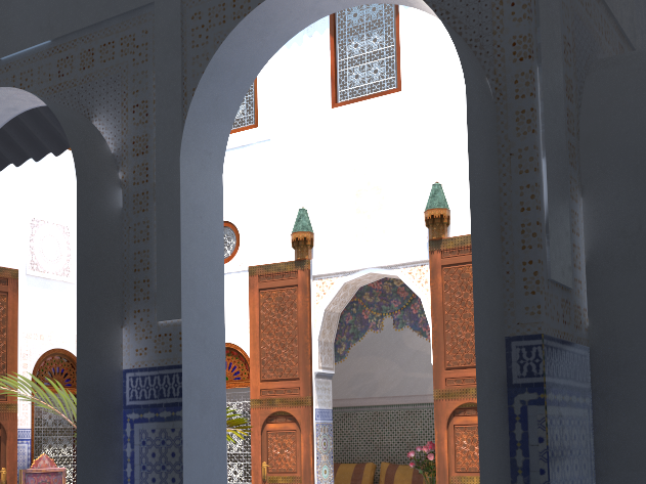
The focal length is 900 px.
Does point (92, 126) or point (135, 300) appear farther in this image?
point (92, 126)

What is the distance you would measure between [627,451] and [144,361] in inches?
43.1

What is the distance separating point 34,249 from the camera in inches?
311

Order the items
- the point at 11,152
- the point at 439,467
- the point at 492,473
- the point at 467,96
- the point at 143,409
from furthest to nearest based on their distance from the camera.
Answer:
the point at 439,467, the point at 11,152, the point at 143,409, the point at 467,96, the point at 492,473

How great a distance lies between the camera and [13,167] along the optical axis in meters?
7.87

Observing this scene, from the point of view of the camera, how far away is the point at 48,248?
804 cm

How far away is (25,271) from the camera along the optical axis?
25.5ft

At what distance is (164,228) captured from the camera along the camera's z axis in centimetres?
213

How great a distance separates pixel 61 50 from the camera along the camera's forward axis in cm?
243

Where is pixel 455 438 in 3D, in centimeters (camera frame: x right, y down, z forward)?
(97, 144, 647)

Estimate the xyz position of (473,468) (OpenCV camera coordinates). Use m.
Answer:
(1.09, 1.63, 6.35)

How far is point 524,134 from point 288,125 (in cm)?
622

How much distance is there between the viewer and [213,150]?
204 cm

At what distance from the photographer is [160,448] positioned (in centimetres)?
203

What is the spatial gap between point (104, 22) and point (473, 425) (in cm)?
476

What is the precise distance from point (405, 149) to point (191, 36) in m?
5.09

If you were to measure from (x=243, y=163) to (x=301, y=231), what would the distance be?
100 centimetres

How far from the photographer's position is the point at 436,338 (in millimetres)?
6678

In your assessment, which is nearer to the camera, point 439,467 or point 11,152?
point 11,152

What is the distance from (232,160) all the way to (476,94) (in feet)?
21.5

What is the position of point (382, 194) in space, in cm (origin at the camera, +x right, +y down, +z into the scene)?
(47, -36, 723)

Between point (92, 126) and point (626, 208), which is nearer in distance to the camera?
point (626, 208)

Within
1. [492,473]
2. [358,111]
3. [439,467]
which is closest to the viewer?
[492,473]
